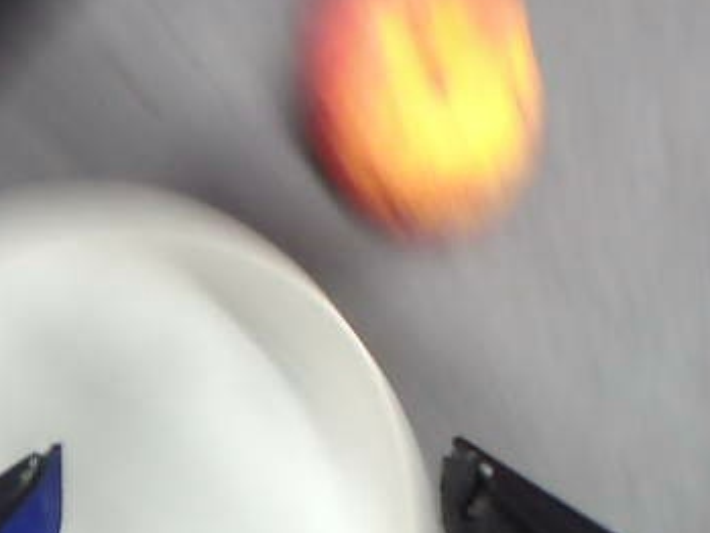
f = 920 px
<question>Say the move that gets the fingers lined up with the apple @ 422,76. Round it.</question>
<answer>5 centimeters right and 3 centimeters up</answer>
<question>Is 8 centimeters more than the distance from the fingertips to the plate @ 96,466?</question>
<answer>no</answer>
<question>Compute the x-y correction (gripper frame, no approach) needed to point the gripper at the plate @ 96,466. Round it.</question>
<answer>5 centimeters left and 9 centimeters down</answer>
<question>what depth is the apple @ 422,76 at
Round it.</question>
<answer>30 centimeters</answer>
